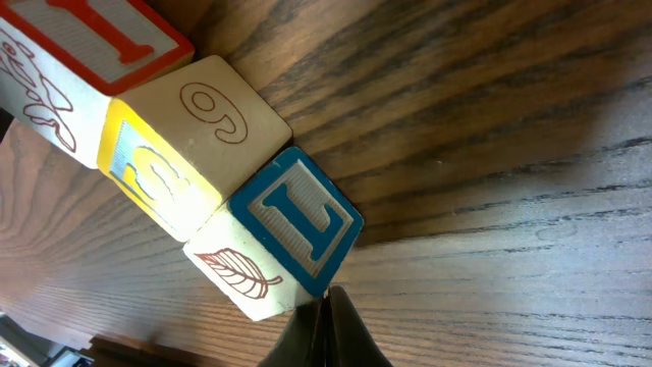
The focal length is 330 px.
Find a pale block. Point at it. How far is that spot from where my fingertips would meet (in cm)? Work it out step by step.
Where the fingertips would meet: pixel (322, 303), depth: about 9.5 cm
Pale block: pixel (268, 249), depth: about 7.4 cm
Forward = object depth - fingertip depth = 7.4 - 9.5 = -2.1 cm
Right of the fingertips: about -1.2 cm
Down from the fingertips: about -2.0 cm
Straight-line distance = sqrt(forward^2 + right^2 + down^2) = sqrt((-2.1)^2 + (-1.2)^2 + (-2.0)^2) = 3.1 cm
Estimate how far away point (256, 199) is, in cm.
7.7
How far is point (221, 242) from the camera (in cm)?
7.9
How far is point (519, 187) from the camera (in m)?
0.072
